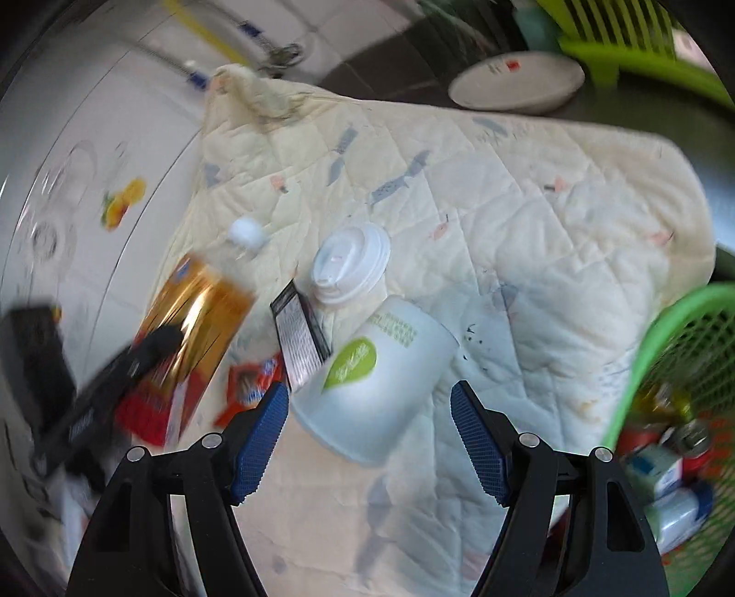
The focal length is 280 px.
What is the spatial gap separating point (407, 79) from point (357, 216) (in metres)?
0.38

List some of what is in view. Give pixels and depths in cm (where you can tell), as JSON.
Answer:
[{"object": "red wrapper", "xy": [250, 381], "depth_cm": 28.9}, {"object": "white lidded cup", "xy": [383, 383], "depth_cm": 13.8}, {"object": "green mesh basket", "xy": [665, 331]}, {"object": "black packet", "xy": [299, 340], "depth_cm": 25.1}]

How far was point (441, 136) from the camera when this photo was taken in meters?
0.25

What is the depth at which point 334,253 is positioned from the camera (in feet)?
0.89

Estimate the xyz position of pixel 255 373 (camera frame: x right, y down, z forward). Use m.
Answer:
(-0.121, 0.067, 0.287)

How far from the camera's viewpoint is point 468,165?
0.23 m

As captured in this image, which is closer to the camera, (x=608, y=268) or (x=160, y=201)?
(x=608, y=268)

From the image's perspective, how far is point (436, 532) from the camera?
0.13m

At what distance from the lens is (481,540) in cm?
11.3

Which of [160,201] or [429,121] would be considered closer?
[429,121]

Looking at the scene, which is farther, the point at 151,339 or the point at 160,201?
the point at 160,201

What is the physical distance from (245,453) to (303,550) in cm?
19.6

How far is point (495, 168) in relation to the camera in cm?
20.8

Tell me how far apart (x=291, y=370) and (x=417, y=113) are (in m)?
0.31

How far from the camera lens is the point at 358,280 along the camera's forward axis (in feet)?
0.82

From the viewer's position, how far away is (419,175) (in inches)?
10.26

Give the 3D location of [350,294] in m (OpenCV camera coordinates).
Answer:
(-0.015, -0.016, 0.254)

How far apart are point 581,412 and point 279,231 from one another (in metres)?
0.38
